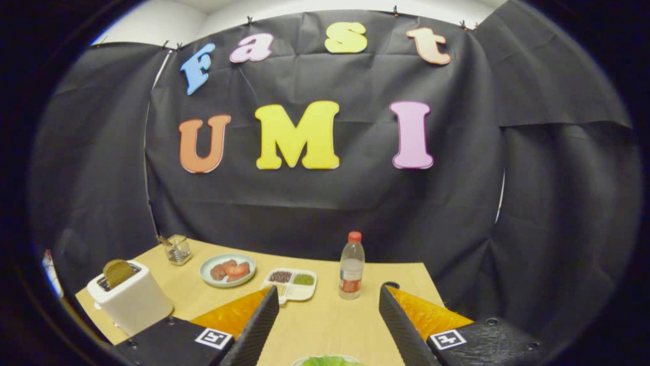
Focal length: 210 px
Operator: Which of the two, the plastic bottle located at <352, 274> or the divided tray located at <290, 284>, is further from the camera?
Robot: The divided tray
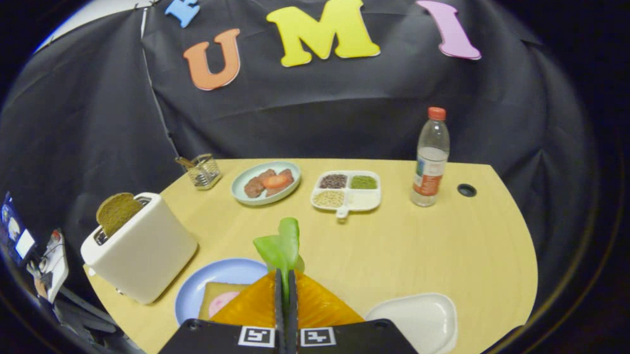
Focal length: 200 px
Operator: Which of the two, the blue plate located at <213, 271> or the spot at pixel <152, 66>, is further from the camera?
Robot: The spot at pixel <152, 66>
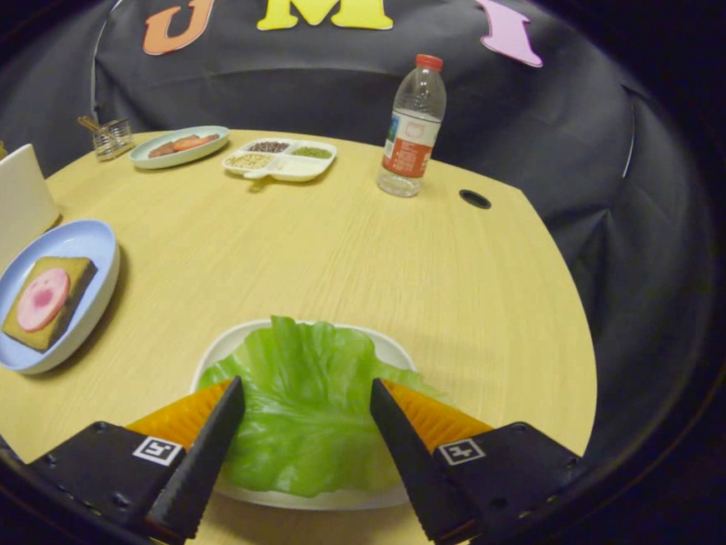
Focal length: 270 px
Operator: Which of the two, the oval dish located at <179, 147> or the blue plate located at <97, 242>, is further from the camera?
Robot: The oval dish
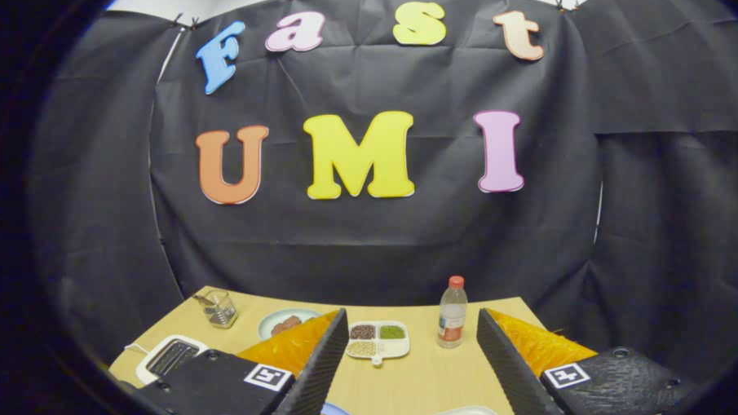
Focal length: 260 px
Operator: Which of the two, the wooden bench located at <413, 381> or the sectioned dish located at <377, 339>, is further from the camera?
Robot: The sectioned dish
